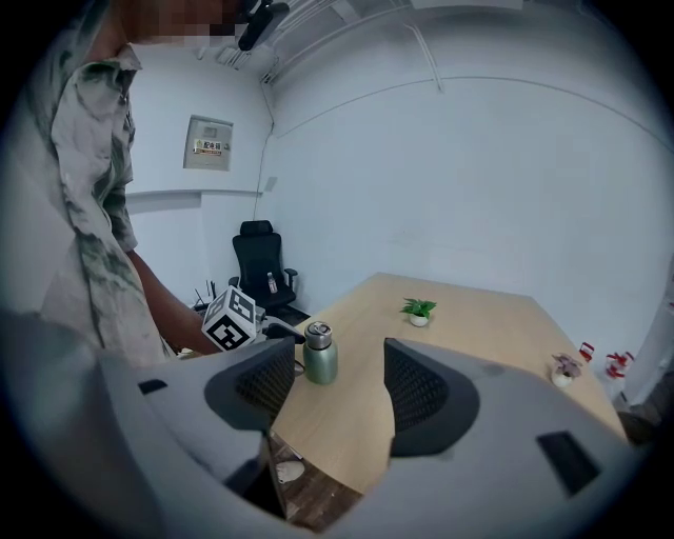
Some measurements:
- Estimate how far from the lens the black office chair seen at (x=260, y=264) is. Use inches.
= 72
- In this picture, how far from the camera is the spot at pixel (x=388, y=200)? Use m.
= 1.14
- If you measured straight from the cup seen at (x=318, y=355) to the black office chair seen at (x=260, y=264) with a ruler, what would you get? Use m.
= 1.79
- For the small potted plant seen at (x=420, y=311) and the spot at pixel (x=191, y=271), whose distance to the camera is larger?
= spot at pixel (x=191, y=271)
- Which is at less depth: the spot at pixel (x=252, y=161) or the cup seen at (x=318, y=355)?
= cup seen at (x=318, y=355)
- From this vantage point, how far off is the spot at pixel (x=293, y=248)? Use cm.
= 185
